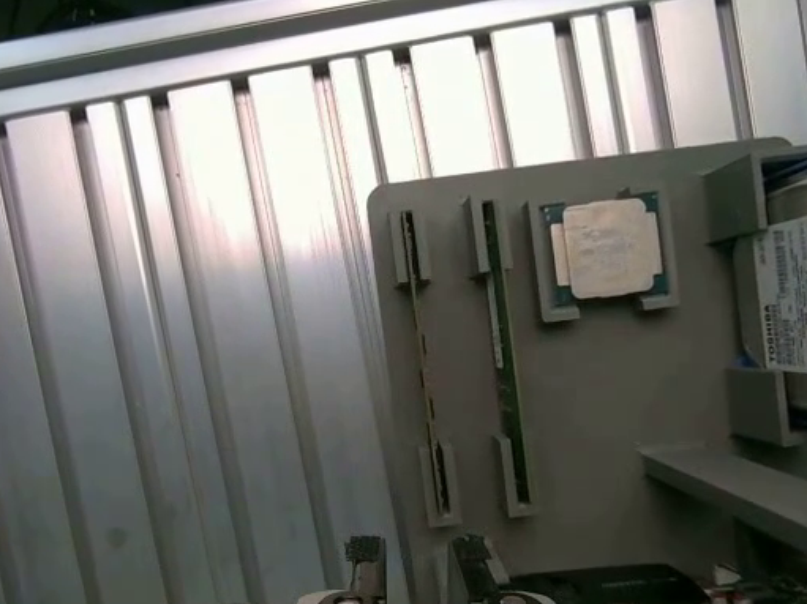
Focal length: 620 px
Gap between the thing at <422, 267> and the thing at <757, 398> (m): 0.15
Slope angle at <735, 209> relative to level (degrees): 88
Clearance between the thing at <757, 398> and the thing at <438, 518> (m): 0.13
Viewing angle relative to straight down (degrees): 4
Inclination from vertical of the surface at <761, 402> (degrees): 3
